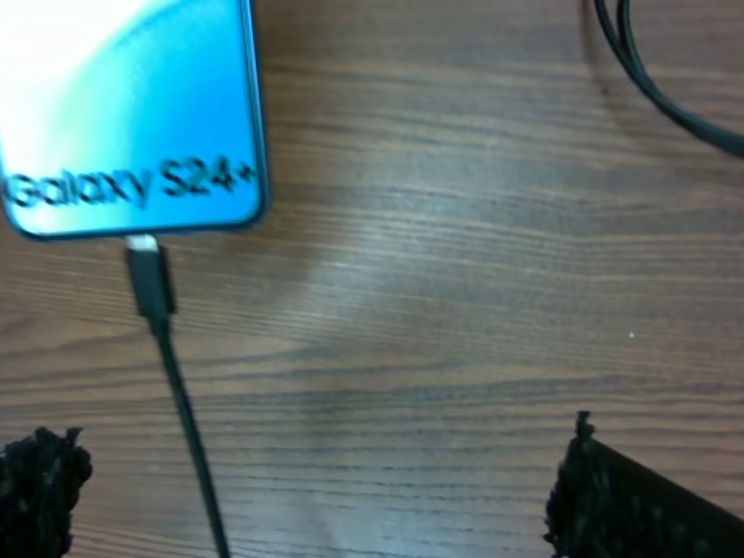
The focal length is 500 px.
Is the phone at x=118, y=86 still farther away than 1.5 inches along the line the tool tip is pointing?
Yes.

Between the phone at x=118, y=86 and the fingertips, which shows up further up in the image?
In the image, the phone at x=118, y=86 appears further up.

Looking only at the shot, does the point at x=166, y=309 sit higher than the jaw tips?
Yes.

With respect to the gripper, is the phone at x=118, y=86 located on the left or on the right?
To bring the tool in line with the phone at x=118, y=86, nudge it left.

